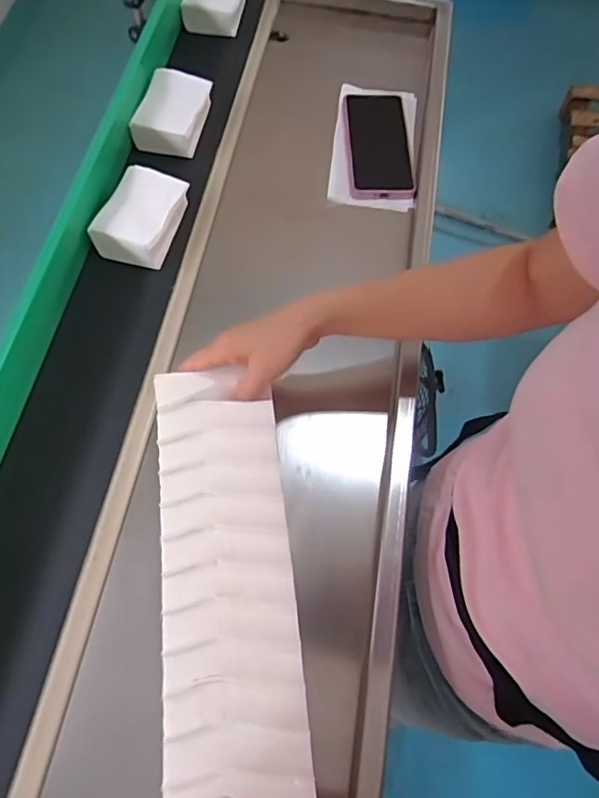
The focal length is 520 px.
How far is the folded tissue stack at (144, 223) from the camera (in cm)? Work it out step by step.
Endpoints: (157, 170), (118, 262)
Physical size ≈ 11.2 cm
Apparent size = sqrt((157 - 118)^2 + (262 - 170)^2) = 100 px
Depth = focal length * physical size / apparent size = 520 * 11.2 / 100 = 58.2 cm
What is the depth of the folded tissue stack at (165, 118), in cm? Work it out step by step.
Endpoints: (180, 71), (153, 153)
Physical size ≈ 10.9 cm
Apparent size = sqrt((180 - 153)^2 + (153 - 71)^2) = 86 px
Depth = focal length * physical size / apparent size = 520 * 10.9 / 86 = 65.9 cm
